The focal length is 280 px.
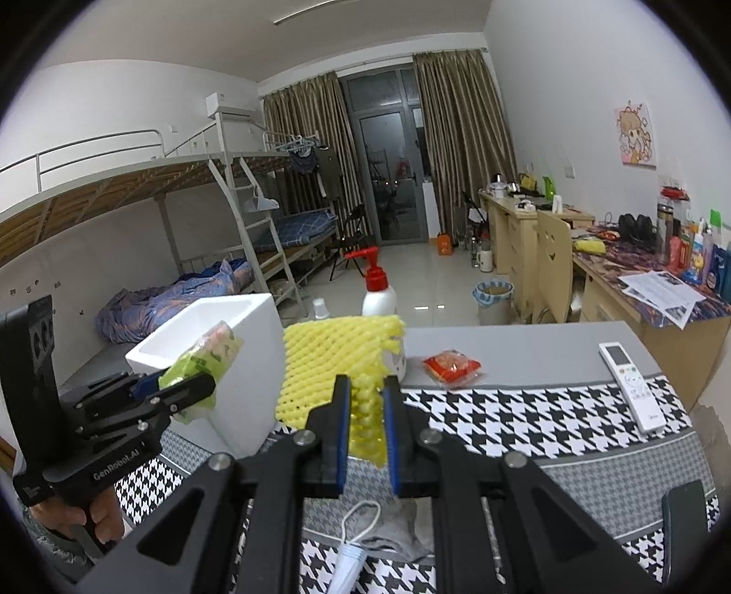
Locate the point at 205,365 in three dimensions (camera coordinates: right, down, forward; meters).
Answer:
(-0.112, 0.038, 0.170)

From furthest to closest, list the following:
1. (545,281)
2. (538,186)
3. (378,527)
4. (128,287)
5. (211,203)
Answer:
(211,203), (538,186), (128,287), (545,281), (378,527)

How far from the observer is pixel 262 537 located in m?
0.039

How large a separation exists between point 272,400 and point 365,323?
0.269 m

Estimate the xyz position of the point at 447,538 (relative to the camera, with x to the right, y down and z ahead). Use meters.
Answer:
(0.016, 0.045, 0.040)

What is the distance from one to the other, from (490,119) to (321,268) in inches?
116.57

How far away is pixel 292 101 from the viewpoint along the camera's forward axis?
311.4cm

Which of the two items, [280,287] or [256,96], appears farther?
[256,96]

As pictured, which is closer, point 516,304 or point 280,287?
point 516,304

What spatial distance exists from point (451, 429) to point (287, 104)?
174.03 inches

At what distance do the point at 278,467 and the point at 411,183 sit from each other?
3948 mm

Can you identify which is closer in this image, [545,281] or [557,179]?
[545,281]

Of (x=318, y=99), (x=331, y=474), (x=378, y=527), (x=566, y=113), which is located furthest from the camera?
(x=318, y=99)

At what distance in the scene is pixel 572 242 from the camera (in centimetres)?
78.8

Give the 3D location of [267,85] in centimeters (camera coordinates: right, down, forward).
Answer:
(-151.0, -346.0, 305.2)

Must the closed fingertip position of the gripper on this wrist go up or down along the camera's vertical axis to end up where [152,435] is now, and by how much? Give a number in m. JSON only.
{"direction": "down", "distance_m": 0.030}

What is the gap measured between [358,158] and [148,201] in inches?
106.83

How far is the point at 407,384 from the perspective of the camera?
1.295 ft

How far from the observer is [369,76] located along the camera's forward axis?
9.429 feet

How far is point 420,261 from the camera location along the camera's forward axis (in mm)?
3147

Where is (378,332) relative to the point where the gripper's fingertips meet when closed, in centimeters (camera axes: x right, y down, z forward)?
(0.5, -2.6, 1.2)

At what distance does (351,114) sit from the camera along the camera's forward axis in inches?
126.14

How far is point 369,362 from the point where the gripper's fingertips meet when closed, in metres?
0.013

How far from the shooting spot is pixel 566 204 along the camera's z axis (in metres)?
1.659

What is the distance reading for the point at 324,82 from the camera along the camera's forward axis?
288.6 centimetres

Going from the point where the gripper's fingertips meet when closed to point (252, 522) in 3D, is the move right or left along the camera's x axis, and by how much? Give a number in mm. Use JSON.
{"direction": "left", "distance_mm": 24}

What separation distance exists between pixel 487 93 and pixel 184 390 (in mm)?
3983
